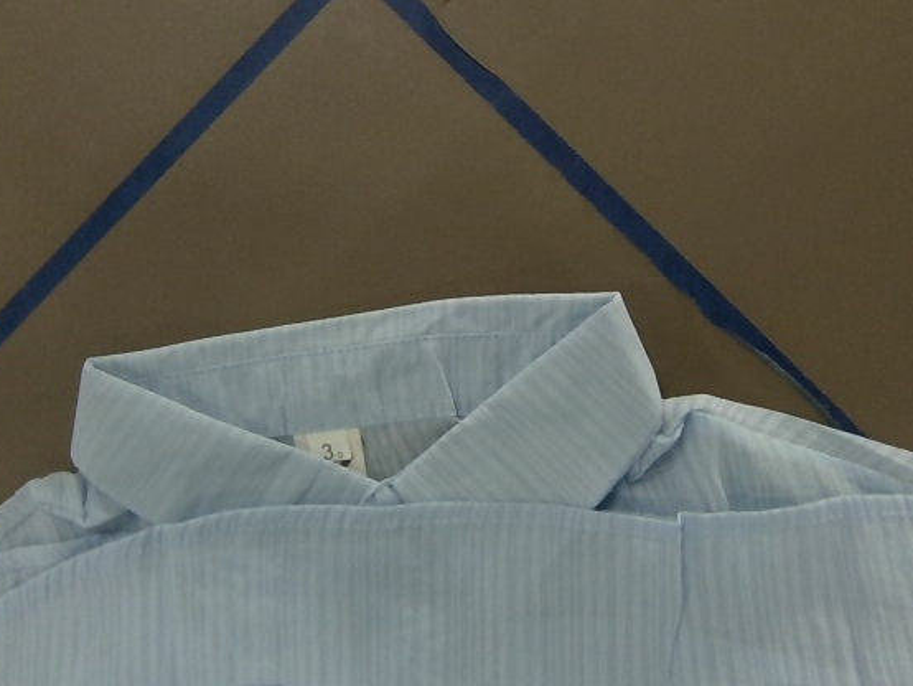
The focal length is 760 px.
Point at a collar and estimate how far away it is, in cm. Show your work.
Location: (543, 373)
Edge pixels: (76, 417), (659, 397)
Size in the image = sqrt((659 - 76)^2 + (417 - 397)^2) = 583 px
Actual size ≈ 21.5 cm
Depth = focal length * actual size / size in the image = 760 * 21.5 / 583 = 28.0 cm
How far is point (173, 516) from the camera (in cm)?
28.6
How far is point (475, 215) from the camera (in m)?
0.283
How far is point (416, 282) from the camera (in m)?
0.284
